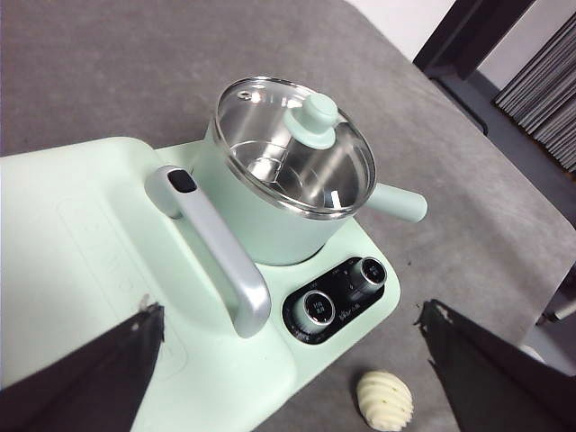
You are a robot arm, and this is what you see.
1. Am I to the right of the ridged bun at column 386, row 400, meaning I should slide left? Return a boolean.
false
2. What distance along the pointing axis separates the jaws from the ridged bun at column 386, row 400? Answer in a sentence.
To be level with the ridged bun at column 386, row 400, the gripper must still advance 197 millimeters.
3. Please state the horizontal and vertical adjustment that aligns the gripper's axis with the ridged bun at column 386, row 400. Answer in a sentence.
In the end effector's frame, pointing the fingers straight at the ridged bun at column 386, row 400 calls for a shift of 85 millimeters to the right and 227 millimeters down.
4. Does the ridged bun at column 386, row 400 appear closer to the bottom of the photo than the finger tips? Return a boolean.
True.
